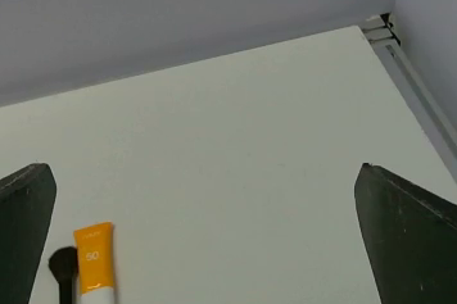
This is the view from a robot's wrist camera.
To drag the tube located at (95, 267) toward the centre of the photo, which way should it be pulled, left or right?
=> Right.
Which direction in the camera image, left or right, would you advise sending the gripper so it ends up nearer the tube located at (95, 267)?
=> Left.
